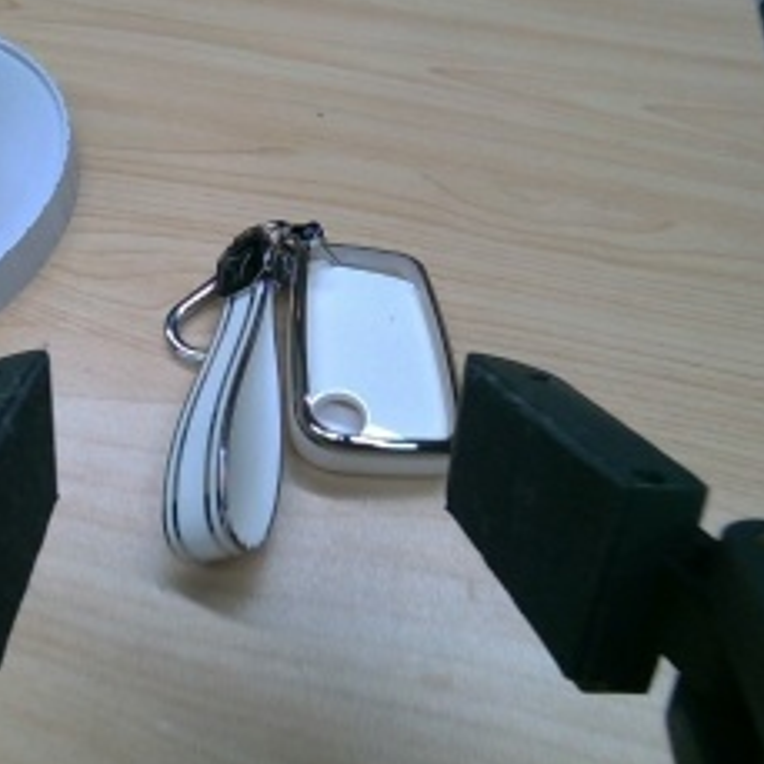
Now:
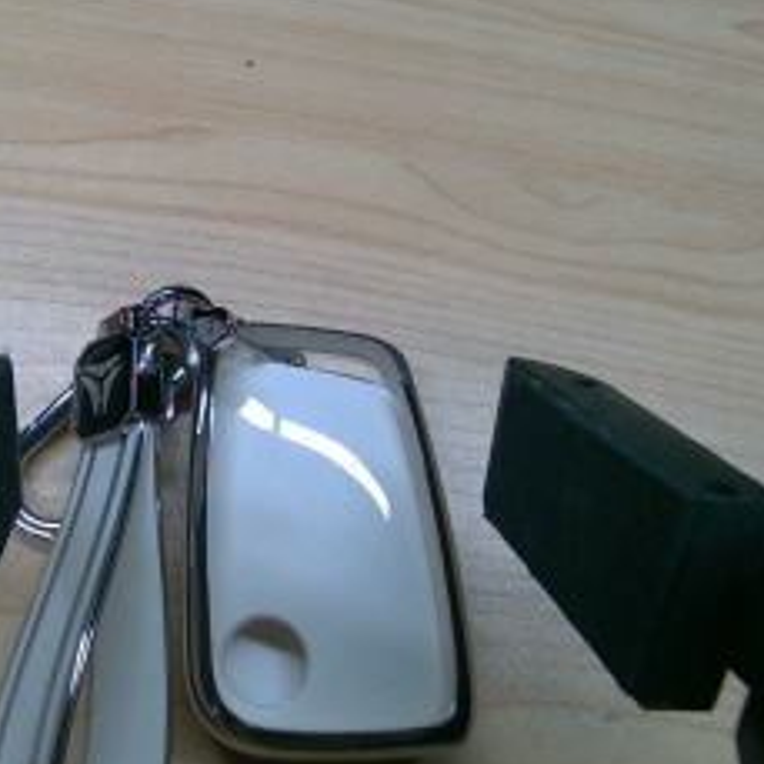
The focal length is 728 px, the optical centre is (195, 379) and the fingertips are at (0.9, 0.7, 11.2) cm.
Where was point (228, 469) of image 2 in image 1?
[316, 318]
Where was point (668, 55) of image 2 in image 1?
[599, 121]
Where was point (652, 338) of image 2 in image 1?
[584, 276]
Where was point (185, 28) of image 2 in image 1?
[276, 92]
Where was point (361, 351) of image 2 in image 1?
[398, 263]
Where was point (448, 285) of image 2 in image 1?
[451, 242]
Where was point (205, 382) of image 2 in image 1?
[301, 270]
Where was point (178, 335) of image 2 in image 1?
[286, 240]
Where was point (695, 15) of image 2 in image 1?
[617, 99]
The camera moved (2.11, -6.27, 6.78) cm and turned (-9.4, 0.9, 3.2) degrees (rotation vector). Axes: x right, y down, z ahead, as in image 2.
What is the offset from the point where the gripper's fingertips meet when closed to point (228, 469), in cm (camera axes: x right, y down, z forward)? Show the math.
Match in image 1: (316, 318)
Lens distortion: small
With the camera's turn undone = (316, 318) rotated by (9.4, -0.9, -3.2) degrees = (300, 189)
Parallax in y = 189 - 469 = -280 px
Pixels from centre = 189 - 379 = -190 px
Depth = (focal length × move down - pixels from centre × move ahead) / parallax = (728 × (-6.27) - (-190) × 6.78) / (-280) = (-4564.56 - (-1288.2)) / (-280) = -3276.36 / (-280) = 11.7 cm
Right of the camera = (x - centre x) × depth / focal length = (228 - 195) × 11.7 / 728 = 0.5 cm
Down from the camera = (y - centre y) × depth / focal length = (469 - 379) × 11.7 / 728 = 1.4 cm
From the fingertips = (right, down, depth) - fingertips = (0.5, 1.4, 11.7) - (0.9, 0.7, 11.2) = (-0.4, 0.7, 0.5) cm
Between the fingers? yes
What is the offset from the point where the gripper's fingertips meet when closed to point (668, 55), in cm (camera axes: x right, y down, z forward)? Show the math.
Match in image 1: (599, 121)
Lens distortion: small
With the camera's turn undone = (599, 121) rotated by (9.4, -0.9, -3.2) degrees = (596, -44)
Parallax in y = -44 - 55 = -99 px
Pixels from centre = -44 - 379 = -423 px
Depth = (focal length × move down - pixels from centre × move ahead) / parallax = (728 × (-6.27) - (-423) × 6.78) / (-99) = (-4564.56 - (-2867.94)) / (-99) = -1696.62 / (-99) = 17.1 cm
Right of the camera ≈ 11.3 cm
Down from the camera ≈ -7.7 cm
From the fingertips = (right, down, depth) - fingertips = (11.3, -7.7, 17.1) - (0.9, 0.7, 11.2) = (10.4, -8.4, 5.9) cm
Between the fingers? no
